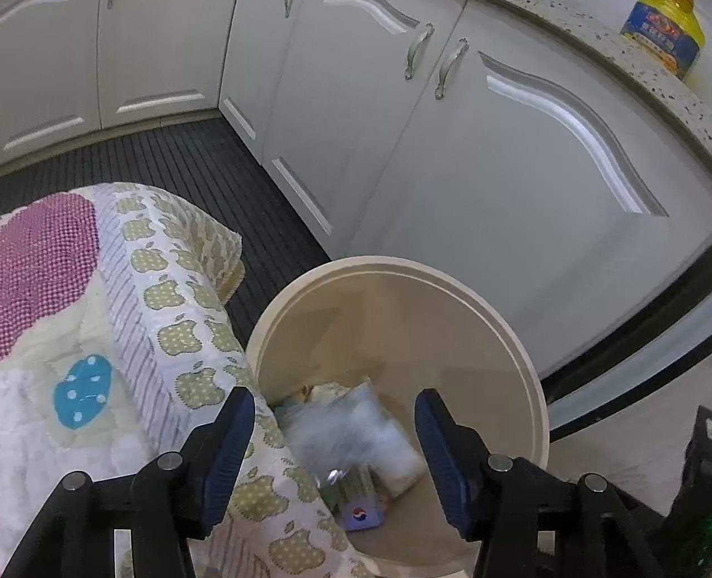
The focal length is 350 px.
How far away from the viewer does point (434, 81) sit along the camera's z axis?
1.485 ft

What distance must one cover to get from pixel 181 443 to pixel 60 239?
0.473 ft

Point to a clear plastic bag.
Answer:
[350,430]

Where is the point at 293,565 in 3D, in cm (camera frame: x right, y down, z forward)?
(-2.2, 10.4, 9.8)

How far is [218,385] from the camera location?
134 millimetres

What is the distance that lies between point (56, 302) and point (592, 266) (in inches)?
19.99

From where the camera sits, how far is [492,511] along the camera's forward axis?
6.2 centimetres

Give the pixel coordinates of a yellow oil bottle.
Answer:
(666, 32)

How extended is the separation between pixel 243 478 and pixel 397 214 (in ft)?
1.825

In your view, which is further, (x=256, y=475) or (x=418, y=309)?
(x=418, y=309)

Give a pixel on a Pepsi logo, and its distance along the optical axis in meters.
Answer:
(358, 514), 0.342 meters

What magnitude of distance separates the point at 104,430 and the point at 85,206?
0.145 metres

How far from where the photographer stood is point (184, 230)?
0.647 feet

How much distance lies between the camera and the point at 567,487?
6.7 cm

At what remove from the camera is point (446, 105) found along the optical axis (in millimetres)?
454

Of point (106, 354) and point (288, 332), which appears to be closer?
point (106, 354)

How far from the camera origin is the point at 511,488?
0.065m

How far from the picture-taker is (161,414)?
0.117m

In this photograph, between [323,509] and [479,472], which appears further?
[323,509]

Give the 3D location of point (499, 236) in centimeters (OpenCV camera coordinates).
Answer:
(20.6, -7.7, 46.3)

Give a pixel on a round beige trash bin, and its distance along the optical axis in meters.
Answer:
(507, 340), 0.312 meters
